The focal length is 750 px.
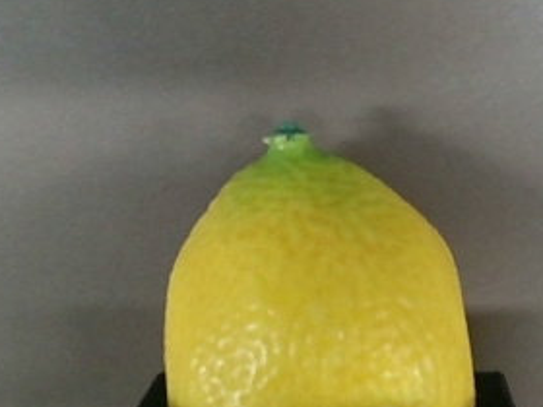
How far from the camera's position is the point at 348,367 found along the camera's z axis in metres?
0.129

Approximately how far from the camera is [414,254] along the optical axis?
0.466ft

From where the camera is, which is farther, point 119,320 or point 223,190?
point 119,320

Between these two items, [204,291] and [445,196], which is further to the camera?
[445,196]

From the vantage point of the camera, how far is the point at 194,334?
140 mm

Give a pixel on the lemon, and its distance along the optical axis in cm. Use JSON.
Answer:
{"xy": [319, 338], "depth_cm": 13.0}

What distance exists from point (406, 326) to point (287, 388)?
2.3 centimetres

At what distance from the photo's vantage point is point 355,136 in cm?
17.1

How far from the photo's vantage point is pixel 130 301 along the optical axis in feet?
0.640

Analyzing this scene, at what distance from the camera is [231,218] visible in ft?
0.487

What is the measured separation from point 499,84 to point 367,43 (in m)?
0.031

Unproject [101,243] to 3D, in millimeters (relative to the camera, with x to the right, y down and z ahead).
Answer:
(-40, 9, 191)

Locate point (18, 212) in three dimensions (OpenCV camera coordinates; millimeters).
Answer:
(-60, 2, 193)

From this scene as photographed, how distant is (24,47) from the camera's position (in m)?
0.179

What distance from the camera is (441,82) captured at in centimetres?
16.3

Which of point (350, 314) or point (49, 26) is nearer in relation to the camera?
point (350, 314)

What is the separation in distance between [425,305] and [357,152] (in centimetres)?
4.7

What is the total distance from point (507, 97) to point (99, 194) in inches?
3.88
